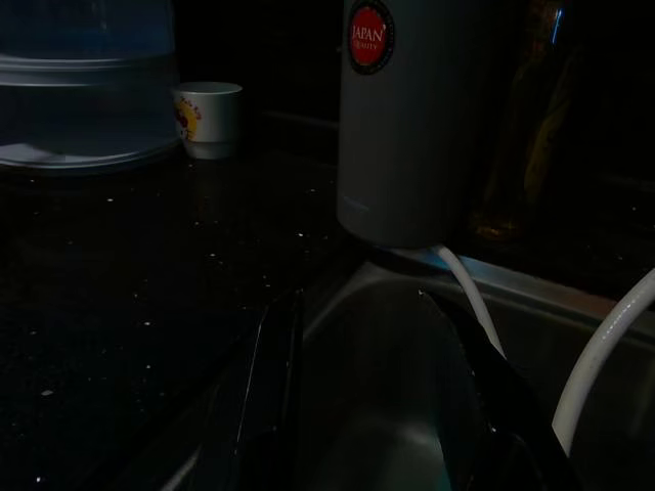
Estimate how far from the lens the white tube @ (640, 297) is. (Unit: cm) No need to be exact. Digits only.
21

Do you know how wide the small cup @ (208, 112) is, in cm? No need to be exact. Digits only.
7

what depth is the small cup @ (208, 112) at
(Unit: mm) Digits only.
476

